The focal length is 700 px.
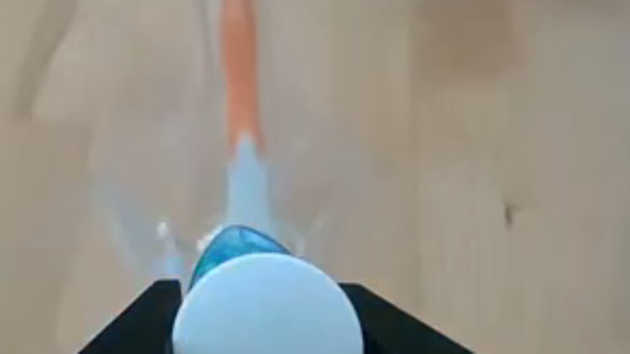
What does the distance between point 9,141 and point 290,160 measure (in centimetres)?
12.7

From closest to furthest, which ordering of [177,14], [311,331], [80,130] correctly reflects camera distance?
[311,331]
[80,130]
[177,14]

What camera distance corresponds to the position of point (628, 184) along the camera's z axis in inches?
11.85

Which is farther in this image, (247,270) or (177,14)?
(177,14)

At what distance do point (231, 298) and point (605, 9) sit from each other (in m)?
0.32

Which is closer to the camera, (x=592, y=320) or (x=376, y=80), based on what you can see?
(x=592, y=320)

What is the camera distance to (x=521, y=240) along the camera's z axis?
0.939 feet

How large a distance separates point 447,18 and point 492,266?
12.7 centimetres

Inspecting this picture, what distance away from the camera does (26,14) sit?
1.119 ft

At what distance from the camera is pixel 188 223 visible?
28.3cm

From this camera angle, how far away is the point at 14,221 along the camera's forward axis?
0.28m

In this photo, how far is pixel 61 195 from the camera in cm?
28.7

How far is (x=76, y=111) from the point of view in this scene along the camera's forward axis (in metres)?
0.31

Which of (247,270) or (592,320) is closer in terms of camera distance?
(247,270)

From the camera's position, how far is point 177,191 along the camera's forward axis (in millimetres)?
290

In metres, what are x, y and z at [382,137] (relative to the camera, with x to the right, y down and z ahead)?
(0.027, -0.017, 0.309)

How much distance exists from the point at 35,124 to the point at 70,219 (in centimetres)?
5.5

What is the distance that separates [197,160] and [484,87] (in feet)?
0.43

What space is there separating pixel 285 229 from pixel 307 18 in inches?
4.54

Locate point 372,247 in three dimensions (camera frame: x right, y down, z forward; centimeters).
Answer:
(2.1, 2.7, 28.2)

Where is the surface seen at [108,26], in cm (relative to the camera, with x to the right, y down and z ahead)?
(-10.3, -7.5, 33.8)

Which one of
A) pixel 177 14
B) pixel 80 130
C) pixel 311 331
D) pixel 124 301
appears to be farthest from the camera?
pixel 177 14

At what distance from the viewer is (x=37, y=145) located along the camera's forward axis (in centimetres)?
30.0
